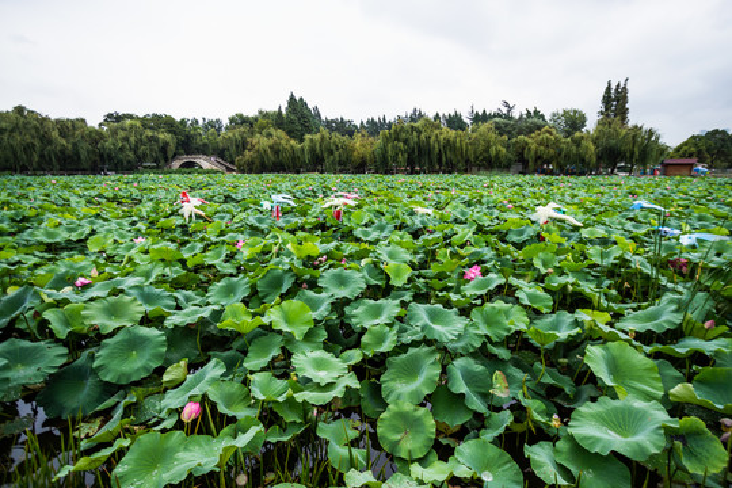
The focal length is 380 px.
How far back from the lens is the spot at (95,378)? Give it in m. Round it. Reply in plain English.
Answer:
2.0 m from the camera.
Distance of the green lotus leaf at (621,427) relative to the spot at (39,368)? Give it in m. Round it. Reply in plain English.
Answer:
Approximately 2.9 m.
What distance is the spot at (152,343) from the camera at? Give it in m. Round it. Reply in plain English.
Answer:
2.0 m from the camera.
What's the depth of the green lotus leaf at (621,427) in this frame? Give it in m. Round it. Reply in plain English.
Answer:
About 1.8 m.
The spot at (613,350) from the spot at (95,378), distance? Give it in m. Round it. Reply in plain English.
Answer:
The distance is about 2.7 m.
